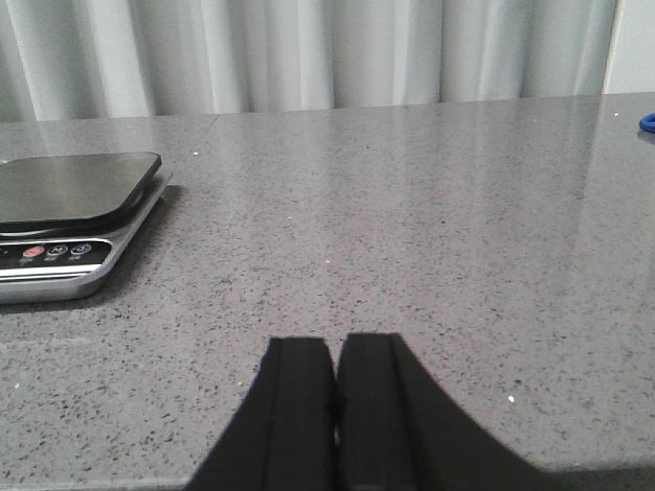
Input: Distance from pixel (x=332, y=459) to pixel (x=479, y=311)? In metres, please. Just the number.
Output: 0.235
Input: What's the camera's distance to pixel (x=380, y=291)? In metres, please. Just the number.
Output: 0.311
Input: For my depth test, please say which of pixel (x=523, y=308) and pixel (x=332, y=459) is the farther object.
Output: pixel (x=523, y=308)
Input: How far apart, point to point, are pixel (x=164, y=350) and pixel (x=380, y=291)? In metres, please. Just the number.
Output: 0.127
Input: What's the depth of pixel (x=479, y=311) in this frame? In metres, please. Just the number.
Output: 0.291
